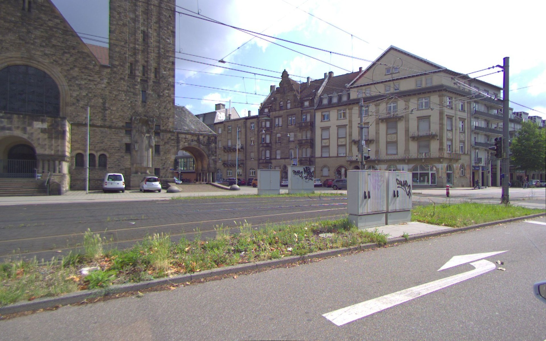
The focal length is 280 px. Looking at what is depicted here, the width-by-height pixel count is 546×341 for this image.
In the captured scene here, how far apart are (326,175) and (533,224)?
160 feet

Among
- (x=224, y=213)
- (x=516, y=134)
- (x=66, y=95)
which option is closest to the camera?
(x=224, y=213)

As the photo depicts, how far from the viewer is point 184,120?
119ft

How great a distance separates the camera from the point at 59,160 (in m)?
26.0

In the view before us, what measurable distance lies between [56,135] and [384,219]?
29611 millimetres

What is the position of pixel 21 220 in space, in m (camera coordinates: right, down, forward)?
(-7.18, 1.31, 7.93)

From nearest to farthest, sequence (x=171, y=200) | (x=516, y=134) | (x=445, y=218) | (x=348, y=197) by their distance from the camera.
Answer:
1. (x=348, y=197)
2. (x=445, y=218)
3. (x=171, y=200)
4. (x=516, y=134)

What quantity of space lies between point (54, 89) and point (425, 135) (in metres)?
51.3

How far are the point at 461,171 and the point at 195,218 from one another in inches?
2111

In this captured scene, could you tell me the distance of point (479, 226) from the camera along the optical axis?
25.2 feet

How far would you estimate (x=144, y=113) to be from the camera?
32.7 m

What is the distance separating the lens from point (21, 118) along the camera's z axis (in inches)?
962

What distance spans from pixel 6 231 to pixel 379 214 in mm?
9036

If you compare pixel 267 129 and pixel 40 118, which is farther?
pixel 267 129

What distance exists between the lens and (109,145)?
102 feet

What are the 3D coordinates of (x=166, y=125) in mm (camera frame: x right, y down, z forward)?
(-13207, -5471, 33995)

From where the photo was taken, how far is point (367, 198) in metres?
7.20

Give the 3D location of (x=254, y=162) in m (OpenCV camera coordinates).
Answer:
(-5.08, -2.43, 67.62)

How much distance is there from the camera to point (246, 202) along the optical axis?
44.8 feet

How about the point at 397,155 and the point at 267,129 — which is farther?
the point at 267,129

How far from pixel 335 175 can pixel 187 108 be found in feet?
102

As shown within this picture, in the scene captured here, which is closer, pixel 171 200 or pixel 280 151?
pixel 171 200

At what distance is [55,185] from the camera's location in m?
23.6
